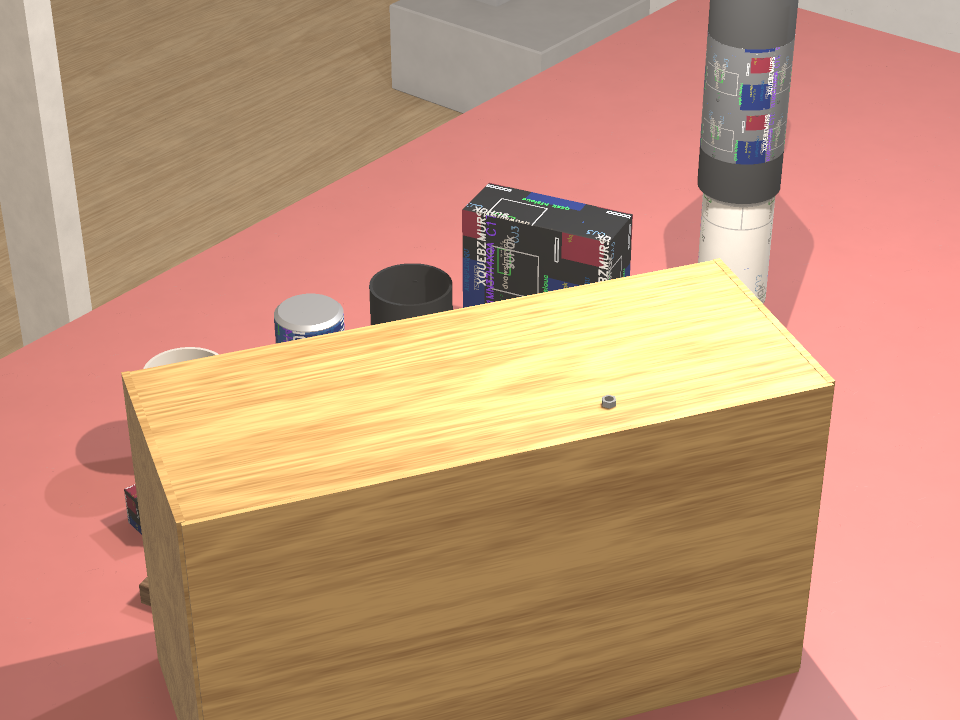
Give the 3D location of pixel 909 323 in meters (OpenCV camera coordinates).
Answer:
(0.454, -0.039, 1.972)

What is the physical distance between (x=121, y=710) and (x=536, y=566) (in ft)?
1.225

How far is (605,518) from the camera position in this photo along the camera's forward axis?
53.52 inches

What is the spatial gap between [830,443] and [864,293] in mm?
290

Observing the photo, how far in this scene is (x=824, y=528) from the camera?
168.0cm

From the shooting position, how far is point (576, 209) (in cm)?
175.3

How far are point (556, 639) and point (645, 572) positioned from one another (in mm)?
84

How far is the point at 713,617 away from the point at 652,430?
203 millimetres

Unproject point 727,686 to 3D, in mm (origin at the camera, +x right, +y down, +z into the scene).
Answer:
(199, 263, 1502)

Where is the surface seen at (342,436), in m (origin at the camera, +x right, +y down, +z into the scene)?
(-0.097, 0.054, 1.316)

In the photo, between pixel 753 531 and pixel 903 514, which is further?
pixel 903 514

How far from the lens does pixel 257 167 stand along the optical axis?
3.892 meters

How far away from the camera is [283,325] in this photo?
5.732 ft

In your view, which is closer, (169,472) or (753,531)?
(169,472)

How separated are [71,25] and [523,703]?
3.429 meters

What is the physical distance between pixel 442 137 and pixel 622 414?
1.065 metres

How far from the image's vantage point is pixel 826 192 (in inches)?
87.33

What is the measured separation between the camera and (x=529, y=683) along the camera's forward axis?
142.1 centimetres

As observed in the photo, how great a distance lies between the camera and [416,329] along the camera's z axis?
143.4cm

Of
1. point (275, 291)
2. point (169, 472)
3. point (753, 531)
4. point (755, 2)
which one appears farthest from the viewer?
point (275, 291)

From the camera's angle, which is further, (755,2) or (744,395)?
(755,2)

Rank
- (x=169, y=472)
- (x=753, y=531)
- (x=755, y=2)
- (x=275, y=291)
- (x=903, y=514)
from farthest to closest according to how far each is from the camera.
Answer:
(x=275, y=291), (x=903, y=514), (x=755, y=2), (x=753, y=531), (x=169, y=472)

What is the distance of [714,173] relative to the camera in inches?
66.04
